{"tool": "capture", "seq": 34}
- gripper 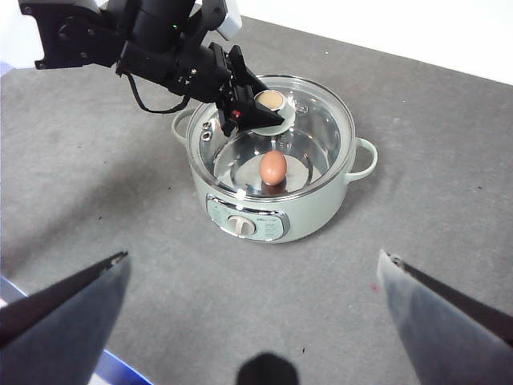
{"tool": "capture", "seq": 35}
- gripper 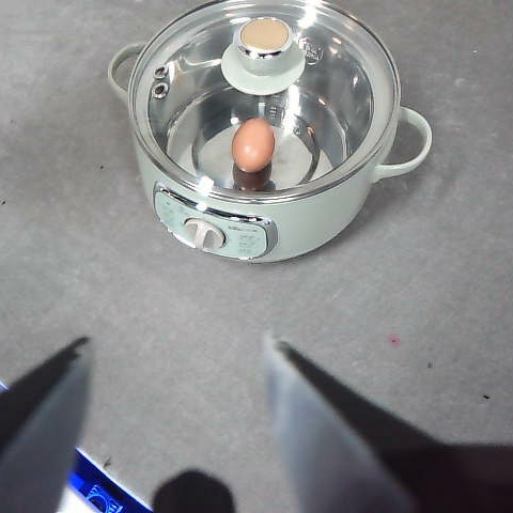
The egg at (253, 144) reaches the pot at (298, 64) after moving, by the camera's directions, 1.1 inches to the right, 2.0 inches up and 2.5 inches back.
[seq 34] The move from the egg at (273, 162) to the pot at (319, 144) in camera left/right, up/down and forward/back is 3.0 inches to the right, 1.3 inches up and 1.7 inches forward.
